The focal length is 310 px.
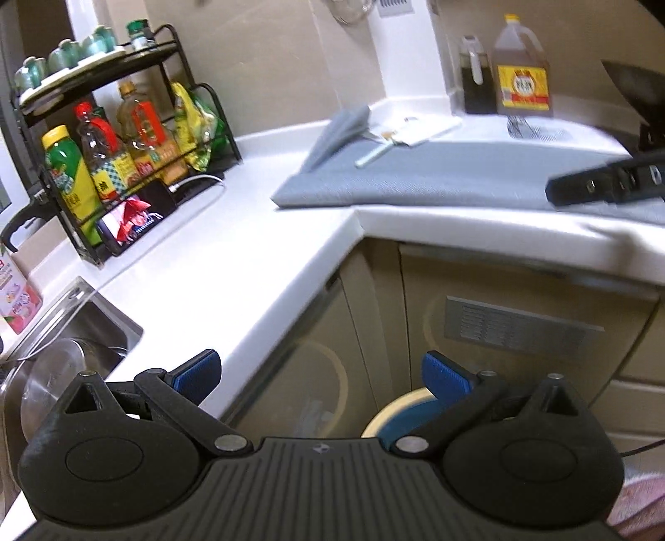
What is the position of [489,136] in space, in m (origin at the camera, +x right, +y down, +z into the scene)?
(0.276, -0.235, 0.427)

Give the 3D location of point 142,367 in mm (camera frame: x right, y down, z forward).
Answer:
(-159, 79, 232)

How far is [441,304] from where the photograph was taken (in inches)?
15.62

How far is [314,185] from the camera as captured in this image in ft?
1.200

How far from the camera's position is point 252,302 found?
265mm

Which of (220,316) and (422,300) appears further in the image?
(422,300)

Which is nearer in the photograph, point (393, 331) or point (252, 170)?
point (393, 331)

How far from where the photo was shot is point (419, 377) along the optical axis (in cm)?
54.1

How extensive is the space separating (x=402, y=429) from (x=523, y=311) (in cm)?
30.2

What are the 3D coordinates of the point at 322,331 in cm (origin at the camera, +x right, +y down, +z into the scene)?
(-0.2, 6.0, 34.2)

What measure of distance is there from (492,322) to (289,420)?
0.283 m

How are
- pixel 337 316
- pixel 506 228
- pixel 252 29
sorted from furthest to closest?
pixel 252 29 > pixel 337 316 > pixel 506 228

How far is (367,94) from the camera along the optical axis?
0.568m

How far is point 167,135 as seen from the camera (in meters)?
0.526

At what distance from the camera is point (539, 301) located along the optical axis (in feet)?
0.991

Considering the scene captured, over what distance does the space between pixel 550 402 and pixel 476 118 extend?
23.42 inches

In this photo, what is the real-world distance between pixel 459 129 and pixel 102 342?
2.134ft

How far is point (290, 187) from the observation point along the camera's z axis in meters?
0.377

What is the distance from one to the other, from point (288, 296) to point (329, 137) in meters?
0.317

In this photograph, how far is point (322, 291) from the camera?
0.331m

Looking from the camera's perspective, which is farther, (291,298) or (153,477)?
(291,298)

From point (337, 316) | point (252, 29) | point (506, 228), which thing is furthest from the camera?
point (252, 29)

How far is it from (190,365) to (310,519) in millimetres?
88
